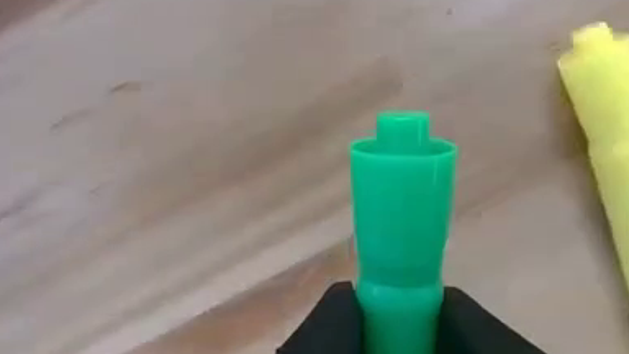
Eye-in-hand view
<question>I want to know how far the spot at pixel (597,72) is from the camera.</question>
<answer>13.1 cm</answer>
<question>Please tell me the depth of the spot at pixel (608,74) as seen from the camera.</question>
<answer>13.1 cm</answer>
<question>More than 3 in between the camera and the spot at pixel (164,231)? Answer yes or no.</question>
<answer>Yes</answer>
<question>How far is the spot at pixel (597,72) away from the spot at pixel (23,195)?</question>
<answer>15.4 cm</answer>
